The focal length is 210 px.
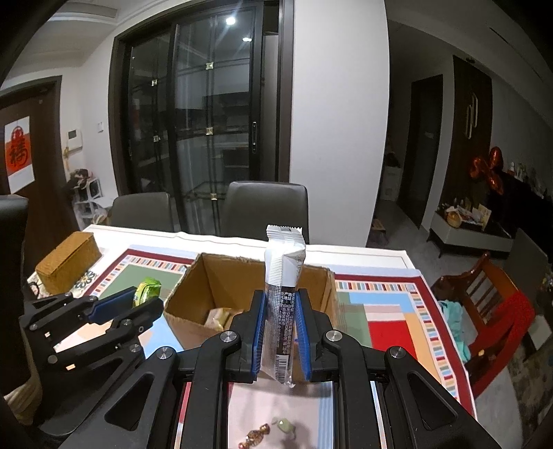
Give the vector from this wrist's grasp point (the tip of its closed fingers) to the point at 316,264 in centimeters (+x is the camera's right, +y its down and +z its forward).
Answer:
(10.2, 3.9, 46.3)

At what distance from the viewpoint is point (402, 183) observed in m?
2.91

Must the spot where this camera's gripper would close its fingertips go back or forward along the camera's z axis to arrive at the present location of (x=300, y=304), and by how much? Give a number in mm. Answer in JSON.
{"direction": "back", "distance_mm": 26}

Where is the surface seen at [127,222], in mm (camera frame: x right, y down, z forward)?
(-693, -70, 792)

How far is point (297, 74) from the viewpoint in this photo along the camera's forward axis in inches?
38.05

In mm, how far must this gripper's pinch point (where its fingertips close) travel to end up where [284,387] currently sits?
264

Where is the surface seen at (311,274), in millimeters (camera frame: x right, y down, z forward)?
(52, 59, 343)

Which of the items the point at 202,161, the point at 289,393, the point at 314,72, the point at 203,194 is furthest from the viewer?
the point at 203,194

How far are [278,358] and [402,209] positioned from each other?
3498mm

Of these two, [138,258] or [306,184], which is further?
[306,184]

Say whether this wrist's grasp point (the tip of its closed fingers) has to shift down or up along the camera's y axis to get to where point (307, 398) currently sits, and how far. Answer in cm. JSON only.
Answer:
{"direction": "down", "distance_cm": 22.2}

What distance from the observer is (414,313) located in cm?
41.4

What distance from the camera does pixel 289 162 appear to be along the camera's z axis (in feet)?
4.12

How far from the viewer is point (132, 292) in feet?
0.47

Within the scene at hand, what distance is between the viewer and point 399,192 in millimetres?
3052

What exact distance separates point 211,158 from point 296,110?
70.4cm

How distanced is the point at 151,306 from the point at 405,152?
355.5cm

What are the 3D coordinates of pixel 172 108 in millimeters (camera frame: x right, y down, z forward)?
(-795, -965, 1224)

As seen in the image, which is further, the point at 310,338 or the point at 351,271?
the point at 351,271

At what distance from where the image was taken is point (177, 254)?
1.997 ft

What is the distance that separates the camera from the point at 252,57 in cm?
99.1

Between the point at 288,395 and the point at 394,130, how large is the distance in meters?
3.68

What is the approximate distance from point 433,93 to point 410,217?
184.1cm

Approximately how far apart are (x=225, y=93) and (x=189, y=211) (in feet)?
3.27

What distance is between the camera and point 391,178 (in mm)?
2990

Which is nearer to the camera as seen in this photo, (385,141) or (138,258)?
(138,258)

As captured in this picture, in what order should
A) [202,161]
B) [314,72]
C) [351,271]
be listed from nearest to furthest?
[351,271]
[314,72]
[202,161]
